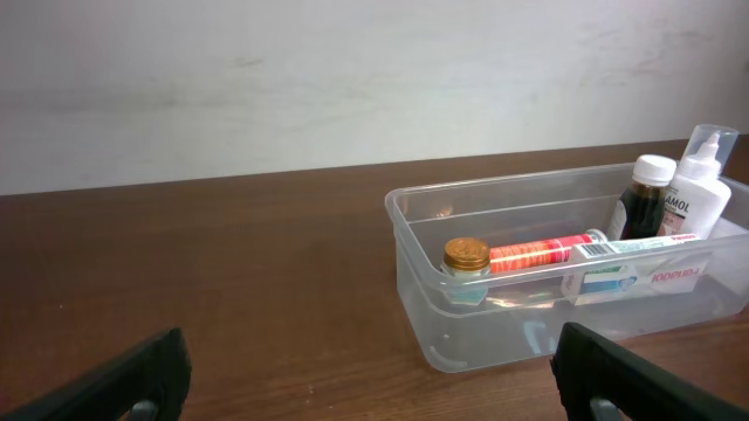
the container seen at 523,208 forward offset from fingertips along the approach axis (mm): 259
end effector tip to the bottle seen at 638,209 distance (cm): 36
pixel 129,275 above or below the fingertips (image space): above
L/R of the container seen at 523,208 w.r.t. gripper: right
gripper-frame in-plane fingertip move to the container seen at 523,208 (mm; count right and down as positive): 142, 86
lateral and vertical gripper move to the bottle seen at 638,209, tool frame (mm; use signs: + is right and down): 249, 84
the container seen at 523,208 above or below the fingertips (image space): above
